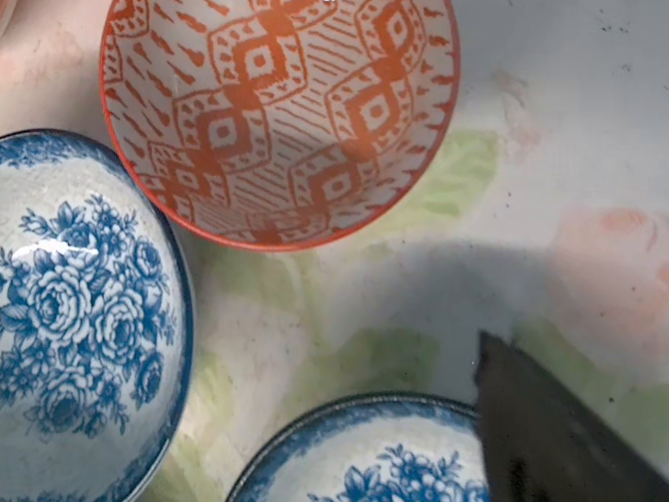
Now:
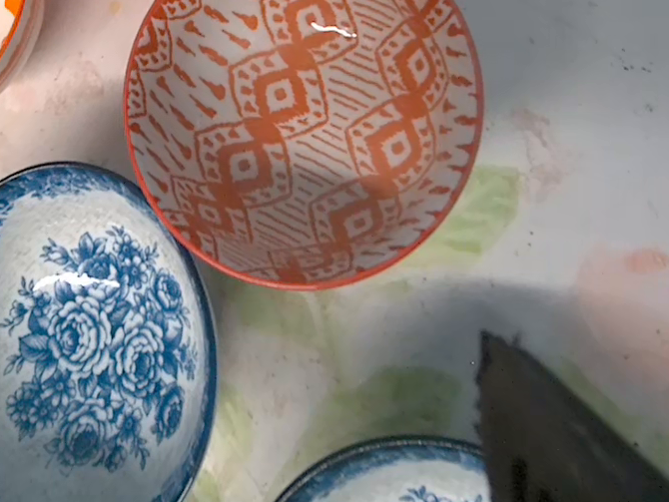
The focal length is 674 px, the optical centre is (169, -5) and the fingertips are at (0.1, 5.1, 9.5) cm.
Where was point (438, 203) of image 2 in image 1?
[415, 161]
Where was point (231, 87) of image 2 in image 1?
[209, 54]
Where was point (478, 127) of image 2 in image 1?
[454, 87]
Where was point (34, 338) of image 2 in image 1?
[13, 308]
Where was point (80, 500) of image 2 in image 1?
[59, 466]
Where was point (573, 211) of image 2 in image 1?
[551, 171]
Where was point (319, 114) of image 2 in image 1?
[298, 80]
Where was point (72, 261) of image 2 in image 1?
[51, 231]
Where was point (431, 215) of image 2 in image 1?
[408, 173]
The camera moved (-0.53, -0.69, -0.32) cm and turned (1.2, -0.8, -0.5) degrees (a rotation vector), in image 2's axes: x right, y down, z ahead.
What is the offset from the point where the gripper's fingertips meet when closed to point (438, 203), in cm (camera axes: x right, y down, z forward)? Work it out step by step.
Match in image 1: (415, 161)
Lens distortion: small, but non-square pixels can throw off triangulation
Estimated depth: about 20.1 cm
Right of the camera: about 8.0 cm
Down from the camera: about 5.8 cm
From the fingertips = (right, down, depth) - fingertips = (8.0, 5.8, 20.1) - (0.1, 5.1, 9.5) = (7.9, 0.7, 10.6) cm
Is that point where the fingertips would close? no
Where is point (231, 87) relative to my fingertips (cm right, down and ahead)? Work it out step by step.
Match in image 1: (209, 54)
Lens distortion: small, but non-square pixels can throw off triangulation
Estimated depth: about 27.3 cm
Right of the camera: about 2.5 cm
Down from the camera: about 3.5 cm
From the fingertips = (right, down, depth) - fingertips = (2.5, 3.5, 27.3) - (0.1, 5.1, 9.5) = (2.4, -1.6, 17.8) cm
Is that point where the fingertips would close? no
